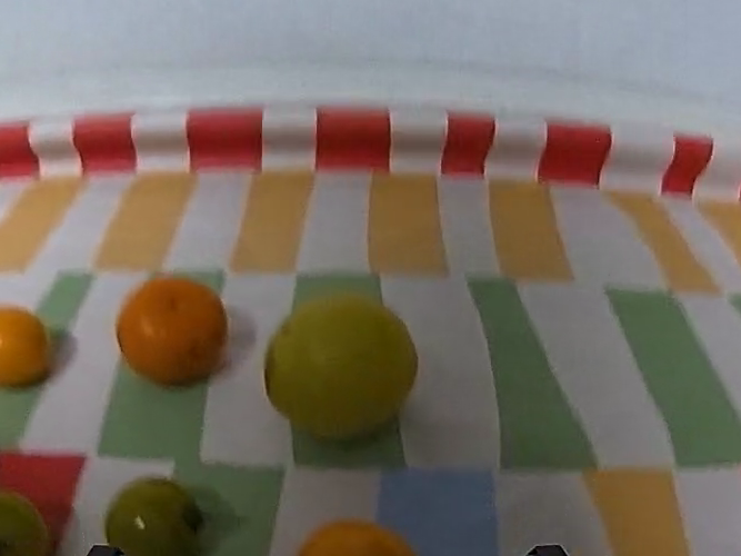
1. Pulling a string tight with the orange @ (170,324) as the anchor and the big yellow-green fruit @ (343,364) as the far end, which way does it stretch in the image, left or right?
Right.
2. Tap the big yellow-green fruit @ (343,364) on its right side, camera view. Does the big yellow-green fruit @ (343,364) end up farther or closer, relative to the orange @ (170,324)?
Closer.
